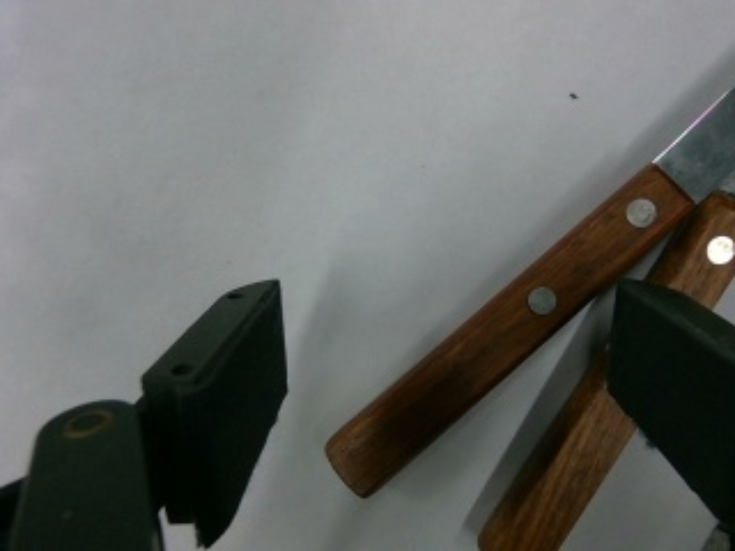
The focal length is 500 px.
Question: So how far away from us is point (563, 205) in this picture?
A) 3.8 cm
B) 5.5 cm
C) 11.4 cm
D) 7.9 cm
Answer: C) 11.4 cm

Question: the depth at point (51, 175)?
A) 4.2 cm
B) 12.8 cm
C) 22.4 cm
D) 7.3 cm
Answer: B) 12.8 cm

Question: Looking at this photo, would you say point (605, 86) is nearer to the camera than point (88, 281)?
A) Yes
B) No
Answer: A) Yes

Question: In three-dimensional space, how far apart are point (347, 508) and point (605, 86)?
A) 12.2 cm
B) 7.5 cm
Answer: A) 12.2 cm

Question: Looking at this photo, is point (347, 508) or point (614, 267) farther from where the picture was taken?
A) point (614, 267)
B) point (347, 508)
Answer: B) point (347, 508)

